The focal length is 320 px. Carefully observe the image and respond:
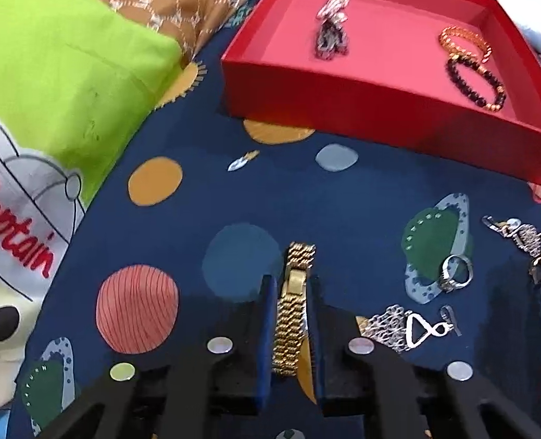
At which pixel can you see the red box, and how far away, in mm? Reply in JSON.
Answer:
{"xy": [393, 123], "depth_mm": 174}

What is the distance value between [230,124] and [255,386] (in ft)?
0.56

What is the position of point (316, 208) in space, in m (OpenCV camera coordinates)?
(0.025, -0.006, 0.175)

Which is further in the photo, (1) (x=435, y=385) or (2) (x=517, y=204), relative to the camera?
(2) (x=517, y=204)

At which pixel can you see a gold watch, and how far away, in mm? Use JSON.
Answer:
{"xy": [292, 310], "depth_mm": 138}

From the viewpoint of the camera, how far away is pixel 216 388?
0.07 meters

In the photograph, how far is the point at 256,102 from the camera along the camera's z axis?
0.617ft

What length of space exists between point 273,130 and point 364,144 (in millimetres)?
59

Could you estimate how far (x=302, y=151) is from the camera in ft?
0.63

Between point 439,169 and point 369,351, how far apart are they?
0.500ft

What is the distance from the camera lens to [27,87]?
0.12 m

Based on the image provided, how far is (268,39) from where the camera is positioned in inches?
9.55

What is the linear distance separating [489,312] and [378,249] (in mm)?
78

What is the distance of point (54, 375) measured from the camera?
0.13 meters

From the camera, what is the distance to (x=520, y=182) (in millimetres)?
177

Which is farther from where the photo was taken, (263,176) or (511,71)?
(511,71)

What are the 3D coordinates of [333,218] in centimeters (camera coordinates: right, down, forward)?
(3.4, -0.1, 17.2)

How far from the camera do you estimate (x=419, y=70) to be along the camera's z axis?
0.23 meters

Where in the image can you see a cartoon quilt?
(4, 45)

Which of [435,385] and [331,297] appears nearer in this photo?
[435,385]
